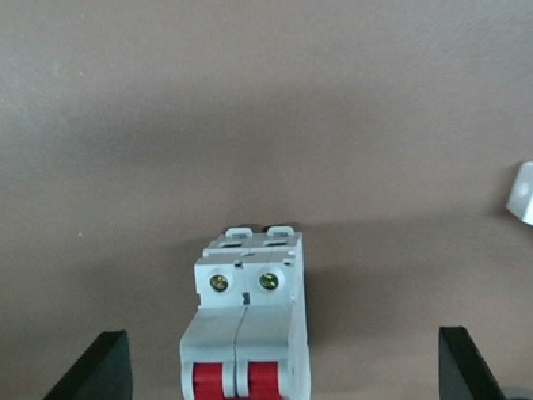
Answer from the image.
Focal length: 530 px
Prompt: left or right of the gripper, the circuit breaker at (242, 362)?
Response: Left

